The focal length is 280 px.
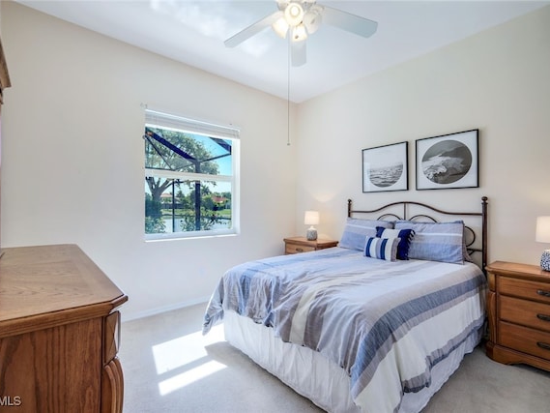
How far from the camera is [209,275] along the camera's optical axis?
11.6ft

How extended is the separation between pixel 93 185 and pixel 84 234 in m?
0.49

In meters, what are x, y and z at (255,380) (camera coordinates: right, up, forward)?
(-0.14, -1.21, 1.93)

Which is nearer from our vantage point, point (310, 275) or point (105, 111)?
point (310, 275)

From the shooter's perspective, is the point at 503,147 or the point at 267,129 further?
the point at 267,129

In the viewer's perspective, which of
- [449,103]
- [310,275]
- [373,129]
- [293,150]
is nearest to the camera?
[310,275]

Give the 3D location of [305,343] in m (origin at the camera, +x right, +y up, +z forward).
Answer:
(0.18, -0.81, 1.65)

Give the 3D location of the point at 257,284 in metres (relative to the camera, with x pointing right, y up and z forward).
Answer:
(-0.13, -0.59, 2.08)

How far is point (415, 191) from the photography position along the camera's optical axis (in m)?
3.25

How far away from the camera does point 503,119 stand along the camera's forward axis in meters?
2.66

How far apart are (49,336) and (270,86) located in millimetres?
3916

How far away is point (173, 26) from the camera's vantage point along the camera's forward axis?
2.57 meters

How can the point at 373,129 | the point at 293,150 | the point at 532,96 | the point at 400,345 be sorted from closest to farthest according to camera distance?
the point at 400,345
the point at 532,96
the point at 373,129
the point at 293,150

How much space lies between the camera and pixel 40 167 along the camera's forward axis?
7.83 ft

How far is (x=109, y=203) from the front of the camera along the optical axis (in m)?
2.76

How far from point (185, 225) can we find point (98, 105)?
160cm

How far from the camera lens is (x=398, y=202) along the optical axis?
337 cm

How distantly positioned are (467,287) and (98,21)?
395 centimetres

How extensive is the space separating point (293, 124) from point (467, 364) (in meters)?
3.70

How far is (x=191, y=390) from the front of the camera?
1.81 meters

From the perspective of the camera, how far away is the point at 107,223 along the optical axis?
9.02 ft

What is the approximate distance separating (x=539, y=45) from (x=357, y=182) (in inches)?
80.5

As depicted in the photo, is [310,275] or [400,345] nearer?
[400,345]
